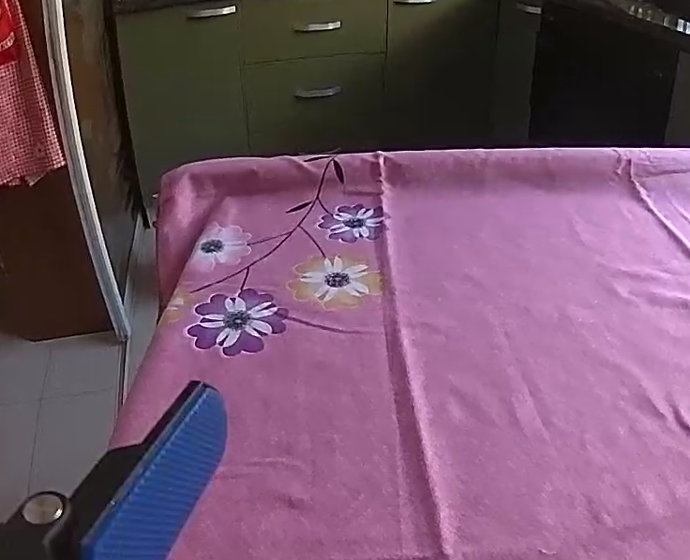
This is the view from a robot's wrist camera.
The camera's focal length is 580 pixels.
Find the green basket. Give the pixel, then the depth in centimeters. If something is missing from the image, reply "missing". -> missing
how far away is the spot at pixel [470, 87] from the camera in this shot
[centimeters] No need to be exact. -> About 193 cm
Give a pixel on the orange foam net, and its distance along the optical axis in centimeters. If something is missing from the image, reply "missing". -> missing
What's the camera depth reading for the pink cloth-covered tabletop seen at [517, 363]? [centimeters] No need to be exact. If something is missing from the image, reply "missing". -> About 36 cm
